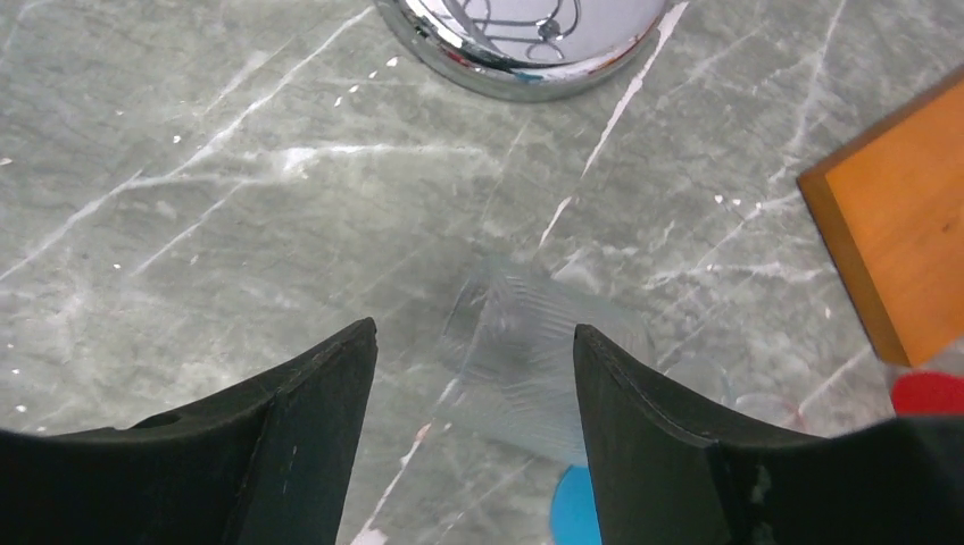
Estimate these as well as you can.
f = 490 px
> Figure out the distance from the fingertips to the wooden block.
About 23.5 cm from the wooden block.
